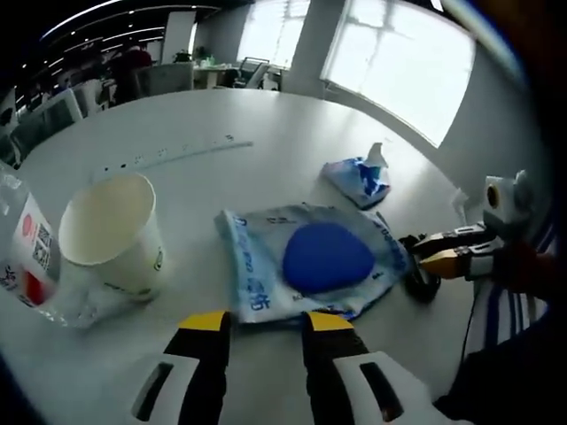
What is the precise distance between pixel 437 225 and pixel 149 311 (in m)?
0.484

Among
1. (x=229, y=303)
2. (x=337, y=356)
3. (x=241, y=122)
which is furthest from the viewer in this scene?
(x=241, y=122)

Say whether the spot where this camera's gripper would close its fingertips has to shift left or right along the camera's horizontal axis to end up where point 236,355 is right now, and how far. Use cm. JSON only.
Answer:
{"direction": "left", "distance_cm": 3.0}

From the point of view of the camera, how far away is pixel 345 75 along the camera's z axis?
1.786 m

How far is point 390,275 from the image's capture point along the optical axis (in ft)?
0.607

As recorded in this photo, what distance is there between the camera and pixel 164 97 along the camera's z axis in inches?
19.61

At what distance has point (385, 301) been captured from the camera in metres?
0.170

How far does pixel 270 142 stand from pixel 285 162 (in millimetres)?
67

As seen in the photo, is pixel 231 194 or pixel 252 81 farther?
pixel 252 81

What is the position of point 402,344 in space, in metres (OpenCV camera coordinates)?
(0.138, 0.132, 0.137)

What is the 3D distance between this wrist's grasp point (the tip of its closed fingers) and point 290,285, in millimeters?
39

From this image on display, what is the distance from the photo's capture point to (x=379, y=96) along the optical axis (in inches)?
63.24

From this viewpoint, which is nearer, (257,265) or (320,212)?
(257,265)

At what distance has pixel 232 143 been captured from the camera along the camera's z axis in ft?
1.001

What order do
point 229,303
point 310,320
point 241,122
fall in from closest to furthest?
point 310,320, point 229,303, point 241,122

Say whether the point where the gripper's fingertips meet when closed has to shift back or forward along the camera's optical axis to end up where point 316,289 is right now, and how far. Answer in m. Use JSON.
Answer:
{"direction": "forward", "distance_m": 0.036}

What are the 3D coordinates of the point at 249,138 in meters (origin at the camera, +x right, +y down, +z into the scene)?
(-0.051, -0.161, 0.327)

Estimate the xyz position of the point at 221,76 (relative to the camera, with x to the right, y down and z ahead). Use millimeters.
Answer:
(-887, -2387, 2253)

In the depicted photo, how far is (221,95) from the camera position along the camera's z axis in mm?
525

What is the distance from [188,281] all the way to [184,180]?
0.471 feet

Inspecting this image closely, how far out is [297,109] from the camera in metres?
0.510

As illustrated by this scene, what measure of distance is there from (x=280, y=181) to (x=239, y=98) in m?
0.453

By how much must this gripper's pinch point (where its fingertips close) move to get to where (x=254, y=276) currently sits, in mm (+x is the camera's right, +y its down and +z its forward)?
(-16, -6, 29)

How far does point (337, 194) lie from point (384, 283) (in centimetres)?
14.4

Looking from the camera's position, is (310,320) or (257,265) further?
(257,265)

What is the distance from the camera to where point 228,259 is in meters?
0.174

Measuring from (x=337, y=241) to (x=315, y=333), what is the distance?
0.419ft
